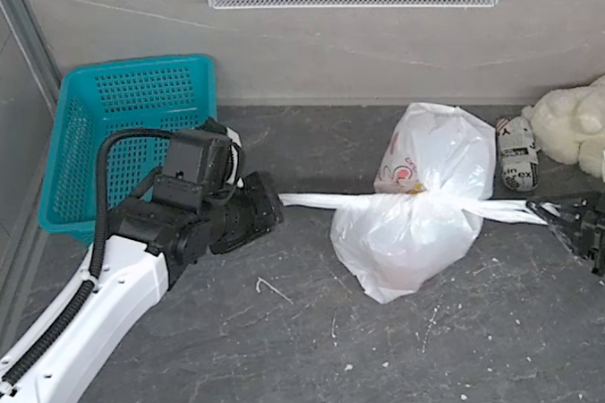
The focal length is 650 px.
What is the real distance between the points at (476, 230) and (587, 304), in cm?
31.6
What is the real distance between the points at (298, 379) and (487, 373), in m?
0.26
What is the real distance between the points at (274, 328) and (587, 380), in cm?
44.2
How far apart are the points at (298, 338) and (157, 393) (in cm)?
20.5
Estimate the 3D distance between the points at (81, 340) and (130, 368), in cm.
47.1
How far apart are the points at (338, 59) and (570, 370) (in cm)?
64.9
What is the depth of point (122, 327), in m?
0.53
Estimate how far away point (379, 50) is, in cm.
118.0
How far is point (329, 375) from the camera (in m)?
0.91
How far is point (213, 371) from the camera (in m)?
0.91
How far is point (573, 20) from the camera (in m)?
1.13
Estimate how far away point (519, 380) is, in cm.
89.9
